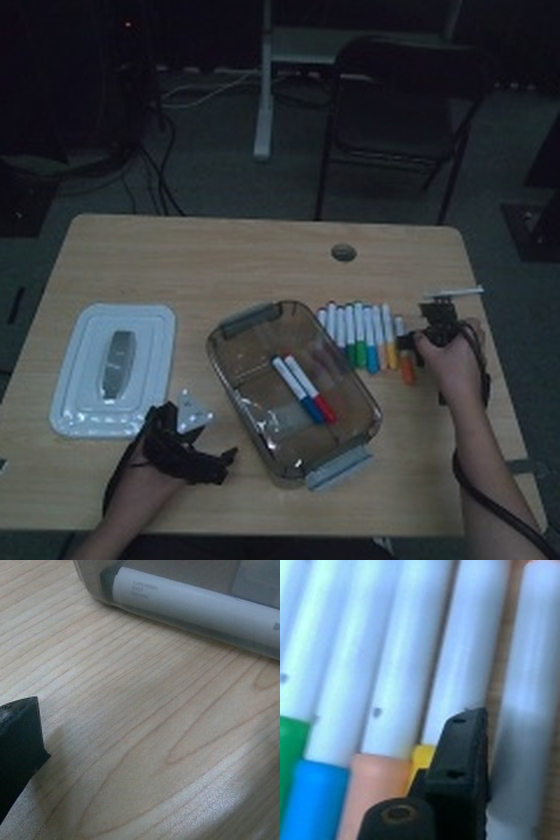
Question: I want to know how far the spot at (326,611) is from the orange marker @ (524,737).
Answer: approximately 7.1 centimetres

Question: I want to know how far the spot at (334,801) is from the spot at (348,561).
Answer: approximately 7.2 centimetres

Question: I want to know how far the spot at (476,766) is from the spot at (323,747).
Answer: approximately 6.1 centimetres

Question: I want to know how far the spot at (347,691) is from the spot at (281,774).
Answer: approximately 3.0 centimetres

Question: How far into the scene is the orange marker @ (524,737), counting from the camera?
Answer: approximately 10.6 centimetres

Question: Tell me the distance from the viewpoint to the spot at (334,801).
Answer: approximately 12.1 centimetres

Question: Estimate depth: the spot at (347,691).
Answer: approximately 12.7 centimetres

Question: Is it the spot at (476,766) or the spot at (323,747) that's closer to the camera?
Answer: the spot at (476,766)

